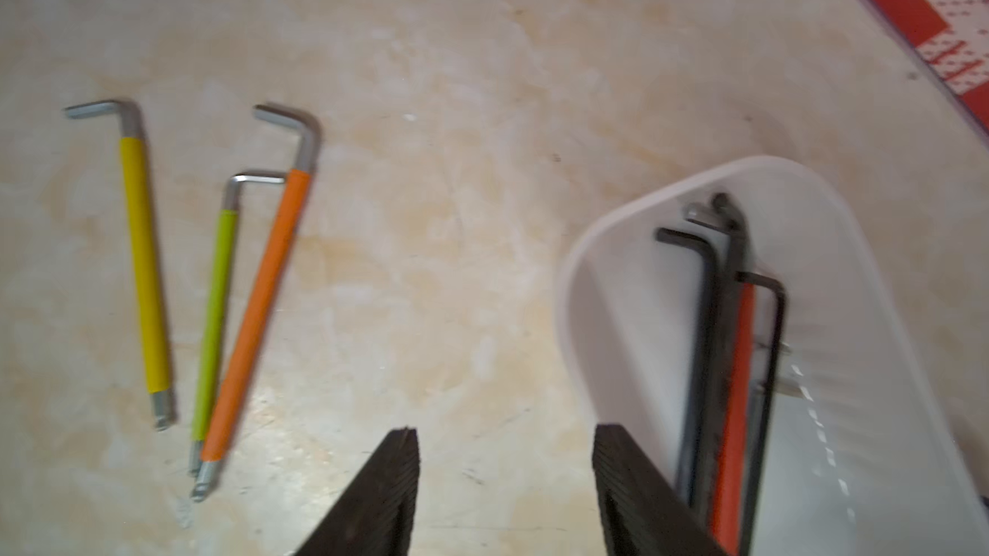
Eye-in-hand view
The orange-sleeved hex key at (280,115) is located 236 millimeters from the end effector's fingertips.
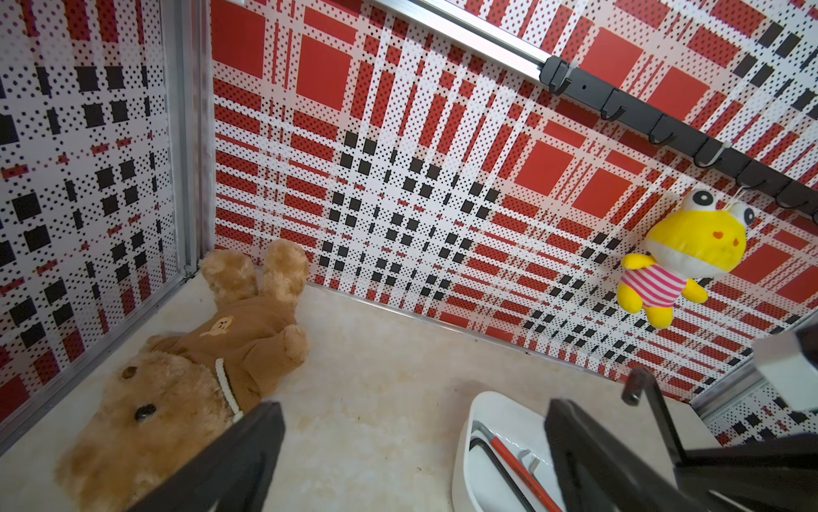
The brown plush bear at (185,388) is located 275 millimeters from the end effector's fingertips.
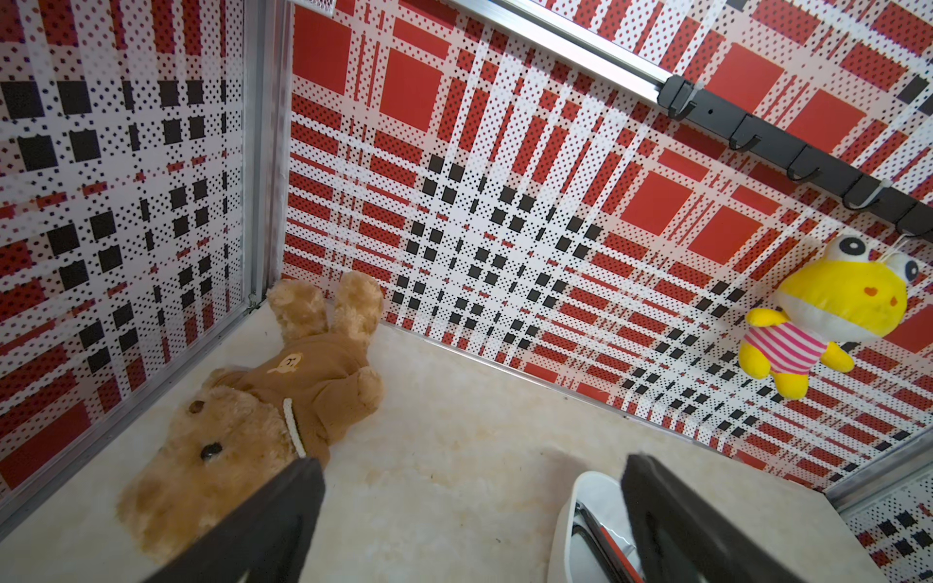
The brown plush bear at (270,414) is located 274 millimeters from the end effector's fingertips.
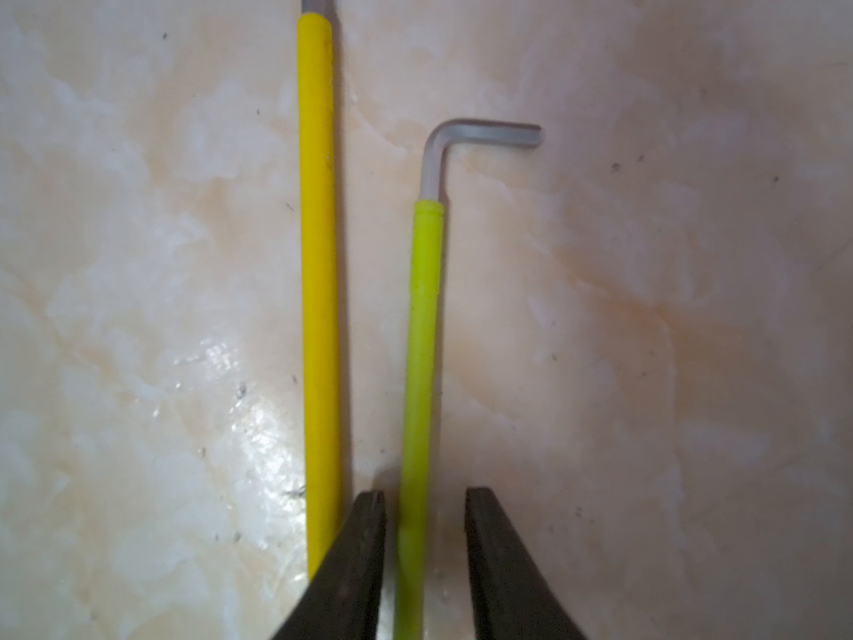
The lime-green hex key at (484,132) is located 99 millimeters from the end effector's fingertips.
